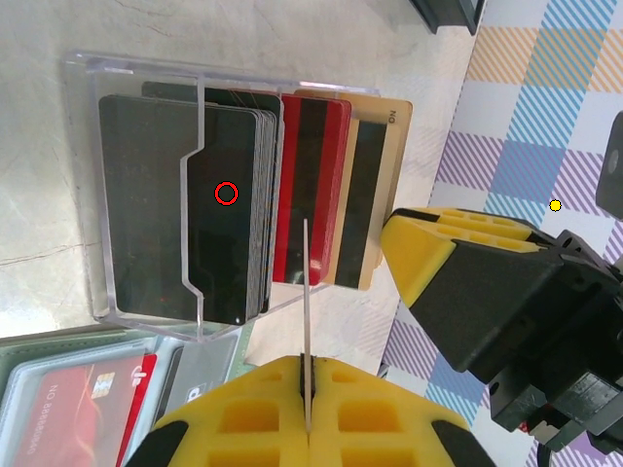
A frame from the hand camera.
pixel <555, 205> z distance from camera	0.59 m
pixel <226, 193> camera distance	0.14 m
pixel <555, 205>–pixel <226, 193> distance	0.62 m
